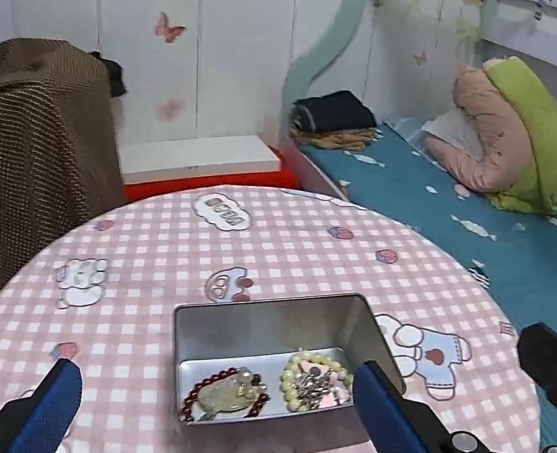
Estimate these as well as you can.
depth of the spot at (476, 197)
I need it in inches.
51.8 inches
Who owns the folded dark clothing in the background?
The photo can't tell who owns it.
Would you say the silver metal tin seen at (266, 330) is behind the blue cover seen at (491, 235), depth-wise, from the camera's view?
Nope
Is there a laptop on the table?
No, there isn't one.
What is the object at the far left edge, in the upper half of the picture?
It is something draped in a brown, textured cloth, like a covered chair back.
